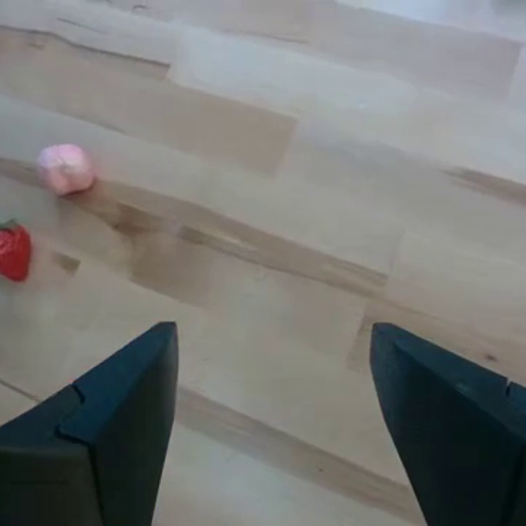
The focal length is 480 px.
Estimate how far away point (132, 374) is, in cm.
7.7
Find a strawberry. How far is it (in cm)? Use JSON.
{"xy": [2, 246], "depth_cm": 28.5}
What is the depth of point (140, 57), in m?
0.326
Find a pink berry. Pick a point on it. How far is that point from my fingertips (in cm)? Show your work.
Where the fingertips would meet: at (287, 344), depth ~ 10.9 cm
Pink berry: at (66, 170), depth ~ 28.5 cm
Forward = object depth - fingertip depth = 28.5 - 10.9 = 17.6 cm
Right of the fingertips ~ -11.6 cm
Down from the fingertips ~ -7.4 cm
Distance = sqrt(forward**2 + right**2 + down**2) = sqrt(17.6**2 + (-11.6)**2 + (-7.4)**2) = 22.3 cm
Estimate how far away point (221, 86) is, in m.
0.311
